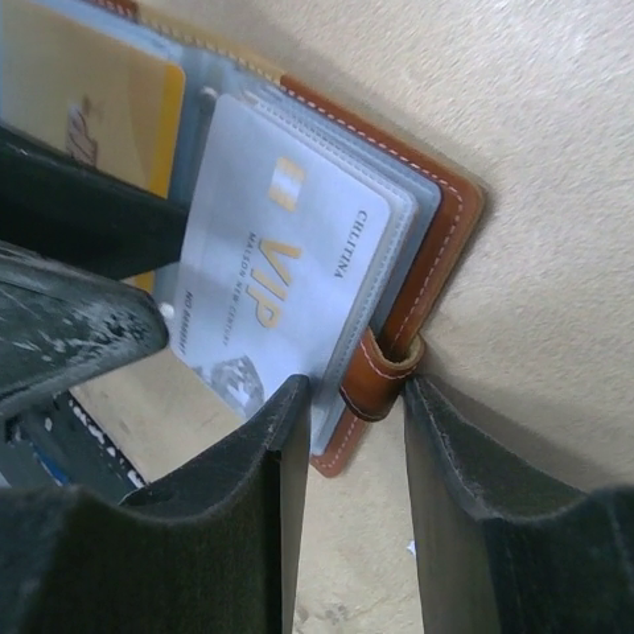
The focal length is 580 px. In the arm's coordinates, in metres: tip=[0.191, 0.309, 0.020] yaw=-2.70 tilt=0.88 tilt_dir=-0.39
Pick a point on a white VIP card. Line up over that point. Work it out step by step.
White VIP card: at (291, 227)
Spot straight below the gripper: (356, 385)
Error right in the image ≈ -0.012 m
Error up in the image ≈ 0.041 m
Image right, in the arm's axes = (cos(yaw), sin(yaw)) = (cos(-2.70), sin(-2.70)) = (-0.904, -0.427)
Image up, in the arm's axes = (-sin(yaw), cos(yaw)) = (0.427, -0.904)
Move = error right × image right + error up × image up = -0.012 × (-0.904, -0.427) + 0.041 × (0.427, -0.904) = (0.028, -0.032) m
Goal = tip + move = (0.191, 0.309) + (0.028, -0.032) = (0.219, 0.277) m
Distance to move = √(0.028² + (-0.032)²) = 0.043 m
Already lined up (within 0.02 m)? 0.043 ≥ 0.02, so no
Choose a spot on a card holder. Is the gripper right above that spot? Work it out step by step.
Card holder: at (225, 69)
Spot straight below the gripper: (356, 385)
Error right in the image ≈ -0.034 m
Error up in the image ≈ 0.078 m
Image right, in the arm's axes = (cos(yaw), sin(yaw)) = (cos(-2.70), sin(-2.70)) = (-0.904, -0.427)
Image up, in the arm's axes = (-sin(yaw), cos(yaw)) = (0.427, -0.904)
Move = error right × image right + error up × image up = -0.034 × (-0.904, -0.427) + 0.078 × (0.427, -0.904) = (0.064, -0.056) m
Goal = tip + move = (0.191, 0.309) + (0.064, -0.056) = (0.255, 0.253) m
Distance to move = √(0.064² + (-0.056)²) = 0.085 m
Lined up (within 0.02 m)? 0.085 ≥ 0.02, so no
